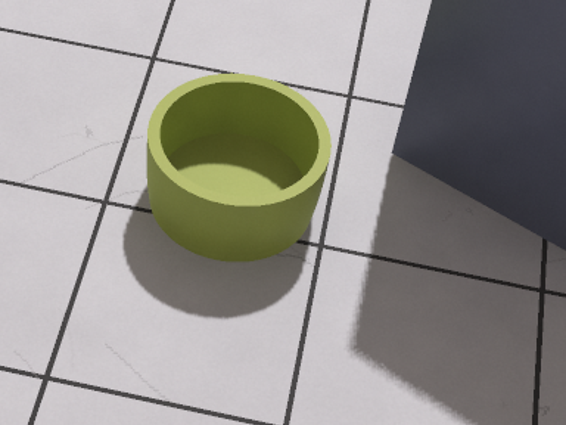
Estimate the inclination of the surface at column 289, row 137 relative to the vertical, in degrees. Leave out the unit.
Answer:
4
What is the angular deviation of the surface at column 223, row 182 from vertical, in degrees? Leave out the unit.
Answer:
90
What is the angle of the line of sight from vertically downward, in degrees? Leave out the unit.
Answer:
42
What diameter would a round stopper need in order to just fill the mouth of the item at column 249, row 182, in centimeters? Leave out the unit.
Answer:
3.5
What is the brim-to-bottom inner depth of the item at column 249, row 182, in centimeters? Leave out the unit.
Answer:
1.6
